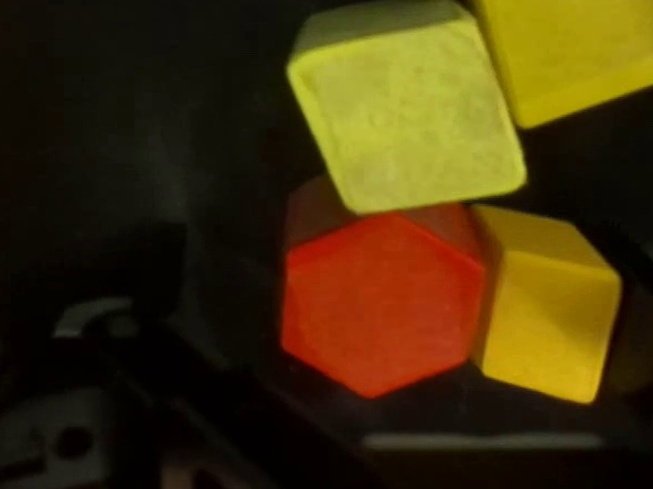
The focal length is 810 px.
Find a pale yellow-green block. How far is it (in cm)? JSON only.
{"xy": [411, 113], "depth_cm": 12.3}
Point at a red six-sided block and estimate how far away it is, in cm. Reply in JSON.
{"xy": [383, 308], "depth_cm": 13.3}
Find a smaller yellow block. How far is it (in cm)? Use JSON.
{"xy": [550, 327], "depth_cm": 13.0}
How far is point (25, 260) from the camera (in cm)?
13.3
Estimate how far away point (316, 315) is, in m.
0.134
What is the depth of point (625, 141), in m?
0.154
